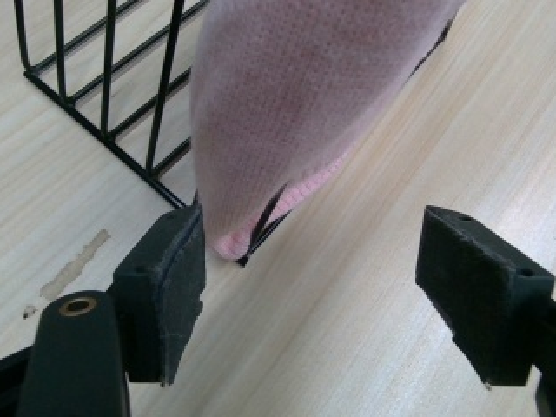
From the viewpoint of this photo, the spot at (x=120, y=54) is 0.221 m away.
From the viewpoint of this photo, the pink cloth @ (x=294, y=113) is 0.080 m away.
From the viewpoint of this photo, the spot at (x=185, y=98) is 0.212 m away.
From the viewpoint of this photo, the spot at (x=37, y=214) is 0.184 m away.
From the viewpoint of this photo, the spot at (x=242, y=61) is 0.075 m away.
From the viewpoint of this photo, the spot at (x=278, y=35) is 0.068 m away.
